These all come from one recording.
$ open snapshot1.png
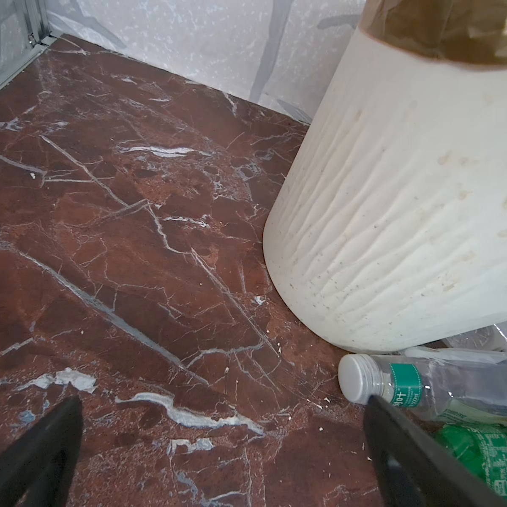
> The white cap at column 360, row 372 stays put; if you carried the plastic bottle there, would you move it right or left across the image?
left
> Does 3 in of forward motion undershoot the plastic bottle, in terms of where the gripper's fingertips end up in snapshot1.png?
yep
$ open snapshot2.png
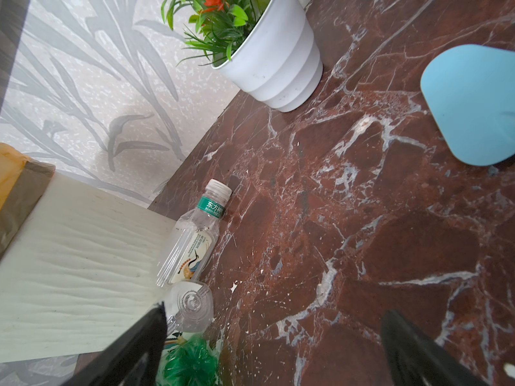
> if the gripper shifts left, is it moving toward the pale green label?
yep
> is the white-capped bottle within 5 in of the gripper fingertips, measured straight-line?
nope
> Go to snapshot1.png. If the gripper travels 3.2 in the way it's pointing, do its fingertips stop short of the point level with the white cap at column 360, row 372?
yep
